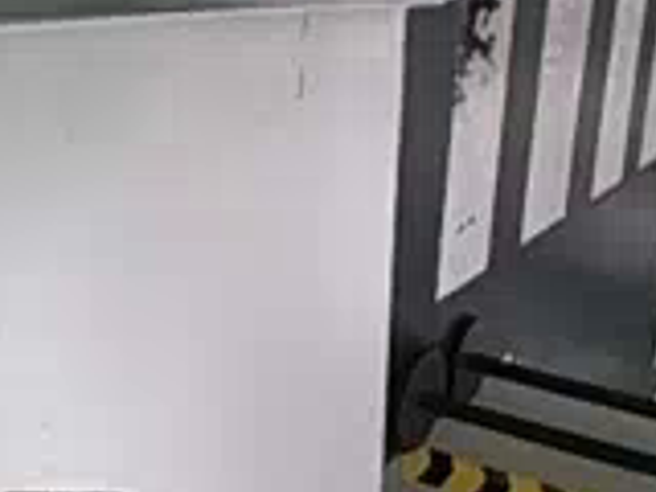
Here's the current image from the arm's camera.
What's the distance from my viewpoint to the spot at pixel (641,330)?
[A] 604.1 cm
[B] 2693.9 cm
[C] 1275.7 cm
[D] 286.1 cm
A

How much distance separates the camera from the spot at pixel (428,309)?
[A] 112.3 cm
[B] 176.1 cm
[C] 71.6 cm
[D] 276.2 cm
D

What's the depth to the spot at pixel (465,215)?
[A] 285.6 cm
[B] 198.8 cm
A

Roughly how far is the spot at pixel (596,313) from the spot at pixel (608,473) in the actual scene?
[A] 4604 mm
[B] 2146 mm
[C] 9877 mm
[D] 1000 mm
B

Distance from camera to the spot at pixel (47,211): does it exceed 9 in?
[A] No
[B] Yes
B

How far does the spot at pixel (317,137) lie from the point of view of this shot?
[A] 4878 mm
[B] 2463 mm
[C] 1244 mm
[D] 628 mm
D

